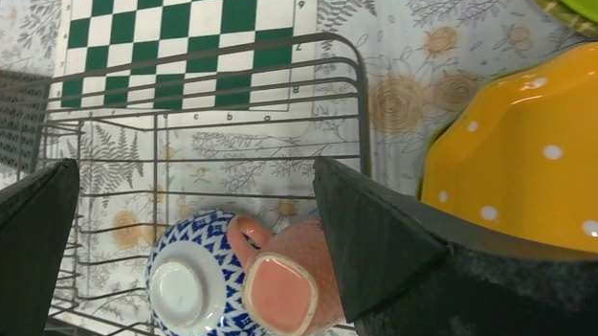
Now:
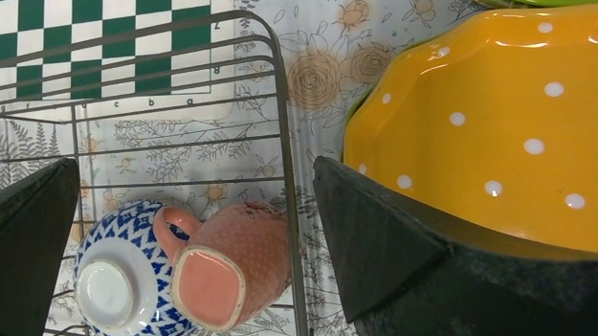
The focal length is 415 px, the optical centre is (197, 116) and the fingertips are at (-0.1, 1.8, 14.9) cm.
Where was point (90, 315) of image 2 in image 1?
[161, 312]
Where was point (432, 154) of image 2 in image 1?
[522, 187]
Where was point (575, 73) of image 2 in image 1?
out of view
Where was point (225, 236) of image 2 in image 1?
[299, 247]
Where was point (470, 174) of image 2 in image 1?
[564, 211]
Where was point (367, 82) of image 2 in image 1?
[452, 110]
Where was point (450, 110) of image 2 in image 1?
[544, 143]
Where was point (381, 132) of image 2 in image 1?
[465, 161]
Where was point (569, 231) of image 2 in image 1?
out of view
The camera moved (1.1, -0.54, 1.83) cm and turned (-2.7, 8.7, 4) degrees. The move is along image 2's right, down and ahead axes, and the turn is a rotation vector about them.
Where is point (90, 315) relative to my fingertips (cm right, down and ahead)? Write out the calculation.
Match in image 1: (161, 312)
Lens distortion: small
Without the rotation = (161, 312) rotated by (2.7, -8.7, -4) degrees = (111, 297)
Shift in x = 111 - 90 = 21 px
Pixels from centre = 111 - 197 = -86 px
Depth = (focal length × move right - pixels from centre × move ahead) / shift = (415 × 1.1 - (-86) × 1.83) / 21 = (456.5 - (-157.38)) / 21 = 613.88 / 21 = 29.2 cm
Right of the camera = (x - centre x) × depth / focal length = (90 - 197) × 29.2 / 415 = -7.5 cm
Down from the camera = (y - centre y) × depth / focal length = (315 - 116) × 29.2 / 415 = 14.0 cm
Offset = (right, down, depth) - fingertips = (-7.5, 14.0, 29.2) - (-0.1, 1.8, 14.9) = (-7.4, 12.2, 14.3) cm
If I closed now, would that point be between the fingertips? no
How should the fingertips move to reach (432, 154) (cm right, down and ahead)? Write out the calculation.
Match in image 1: (522, 187)
Lens distortion: small
Without the rotation = (522, 187) rotated by (2.7, -8.7, -4) degrees = (432, 143)
Shift in y = 143 - 154 = -11 px
Pixels from centre = 143 - 116 = 27 px
Depth = (focal length × move down - pixels from centre × move ahead) / shift = (415 × (-0.54) - 27 × 1.83) / (-11) = (-224.1 - 49.41) / (-11) = -273.51 / (-11) = 24.9 cm
Right of the camera ≈ 14.3 cm
Down from the camera ≈ 2.3 cm
Offset = (right, down, depth) - fingertips = (14.3, 2.3, 24.9) - (-0.1, 1.8, 14.9) = (14.4, 0.5, 10.0) cm
If I closed now, would that point be between the fingertips? no
